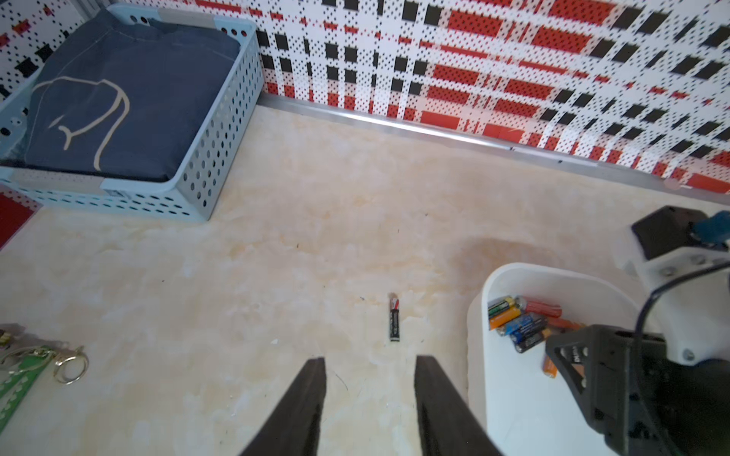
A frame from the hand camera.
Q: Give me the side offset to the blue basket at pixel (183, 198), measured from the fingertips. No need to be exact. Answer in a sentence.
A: Centering the tool tip on the blue basket calls for a sideways translation of 20 cm left.
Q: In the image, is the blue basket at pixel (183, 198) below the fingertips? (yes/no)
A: No.
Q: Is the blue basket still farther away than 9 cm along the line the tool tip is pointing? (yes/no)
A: Yes
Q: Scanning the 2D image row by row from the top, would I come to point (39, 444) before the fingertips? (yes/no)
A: No.
